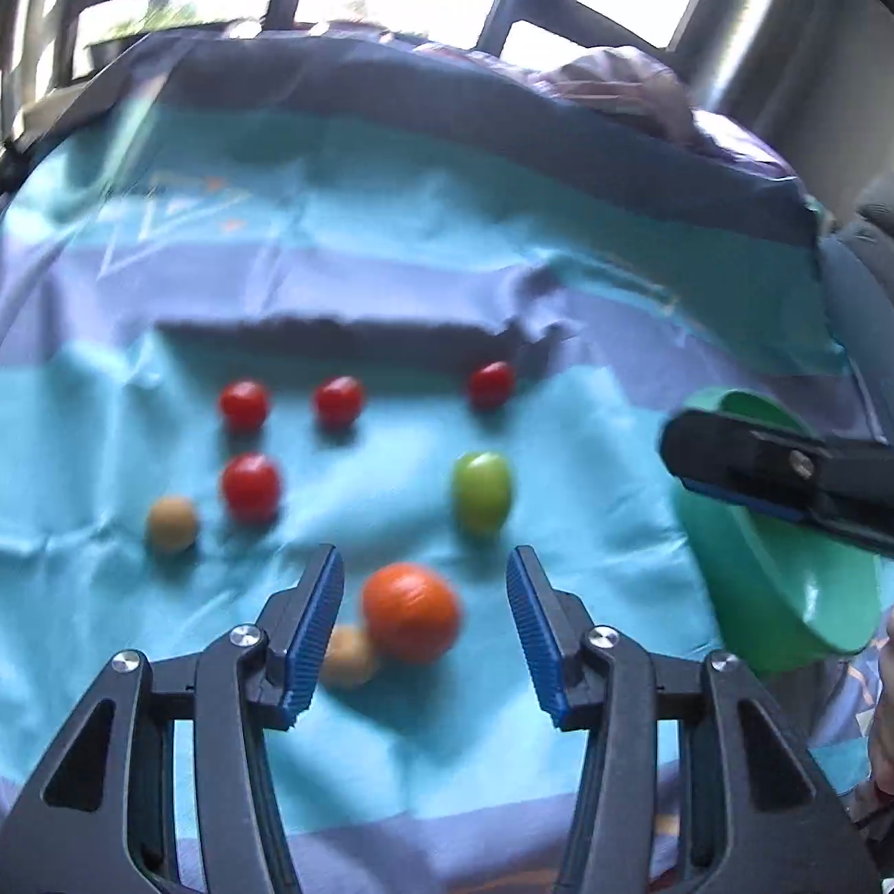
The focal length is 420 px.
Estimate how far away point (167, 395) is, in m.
0.193
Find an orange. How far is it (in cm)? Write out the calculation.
Position in the image: (412, 609)
Edge pixels: (363, 613), (461, 613)
Apparent size = 461 - 363 = 98 px
Real size: about 3.6 cm
Depth = focal length * real size / apparent size = 420 * 3.6 / 98 = 15.4 cm
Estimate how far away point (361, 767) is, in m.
0.112
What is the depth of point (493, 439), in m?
0.255
